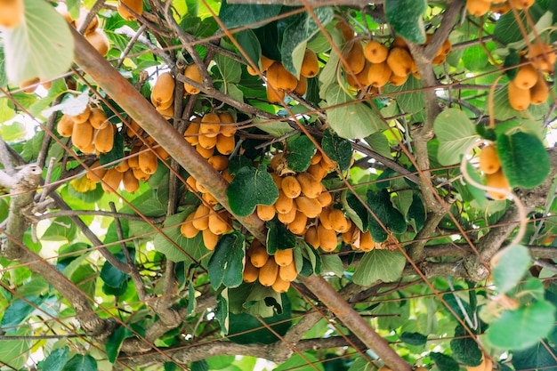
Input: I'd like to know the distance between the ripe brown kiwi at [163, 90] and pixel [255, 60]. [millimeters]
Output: 199 millimeters
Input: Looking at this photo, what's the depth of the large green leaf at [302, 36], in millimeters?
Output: 1460 millimeters
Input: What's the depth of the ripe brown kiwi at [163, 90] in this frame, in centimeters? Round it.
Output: 166 centimeters
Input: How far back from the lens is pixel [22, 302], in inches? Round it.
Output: 83 inches
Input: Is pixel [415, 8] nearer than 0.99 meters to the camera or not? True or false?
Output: false
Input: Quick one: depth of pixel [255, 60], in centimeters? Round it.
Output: 158 centimeters
